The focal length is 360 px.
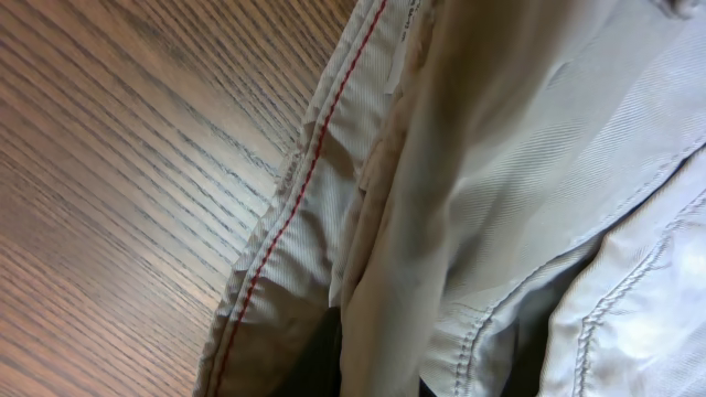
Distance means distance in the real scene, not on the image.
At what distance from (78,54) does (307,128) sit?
8.1 centimetres

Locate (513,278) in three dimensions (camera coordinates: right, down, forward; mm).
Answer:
(65, 32, 146)

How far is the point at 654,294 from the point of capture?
0.488 ft

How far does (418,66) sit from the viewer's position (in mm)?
117

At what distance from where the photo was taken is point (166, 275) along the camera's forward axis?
161mm

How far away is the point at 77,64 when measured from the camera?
0.402 feet

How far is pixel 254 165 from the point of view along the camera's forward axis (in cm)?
13.6

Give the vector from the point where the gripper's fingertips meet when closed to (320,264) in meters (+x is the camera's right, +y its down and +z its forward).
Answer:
(-0.013, -0.008, 0.049)

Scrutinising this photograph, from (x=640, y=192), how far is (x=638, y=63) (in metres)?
0.048

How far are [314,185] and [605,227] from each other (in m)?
0.114

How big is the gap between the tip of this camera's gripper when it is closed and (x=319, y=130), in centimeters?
6.8

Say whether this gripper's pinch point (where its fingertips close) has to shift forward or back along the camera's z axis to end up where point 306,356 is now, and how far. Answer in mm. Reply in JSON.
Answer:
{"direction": "back", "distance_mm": 29}

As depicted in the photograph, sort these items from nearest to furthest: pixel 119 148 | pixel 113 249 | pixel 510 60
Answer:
pixel 510 60
pixel 119 148
pixel 113 249

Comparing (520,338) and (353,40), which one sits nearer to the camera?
(353,40)

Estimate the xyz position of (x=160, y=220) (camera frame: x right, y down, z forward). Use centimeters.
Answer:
(-8.1, 0.8, 14.8)

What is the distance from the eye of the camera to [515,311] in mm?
153

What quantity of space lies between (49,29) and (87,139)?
0.038 metres

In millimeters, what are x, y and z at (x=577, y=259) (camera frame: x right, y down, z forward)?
(91, 24, 145)

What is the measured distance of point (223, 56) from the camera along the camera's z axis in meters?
0.119

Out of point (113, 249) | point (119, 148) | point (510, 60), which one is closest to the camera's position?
point (510, 60)

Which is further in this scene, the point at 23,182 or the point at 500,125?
the point at 23,182

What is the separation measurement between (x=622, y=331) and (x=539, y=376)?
1.63 inches

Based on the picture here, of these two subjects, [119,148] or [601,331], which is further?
[601,331]

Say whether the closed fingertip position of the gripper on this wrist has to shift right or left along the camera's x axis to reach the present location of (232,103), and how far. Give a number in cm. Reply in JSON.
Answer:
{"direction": "left", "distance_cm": 4.2}

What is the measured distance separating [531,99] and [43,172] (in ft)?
0.608

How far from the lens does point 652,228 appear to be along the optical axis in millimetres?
138

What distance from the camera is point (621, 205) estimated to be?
135mm
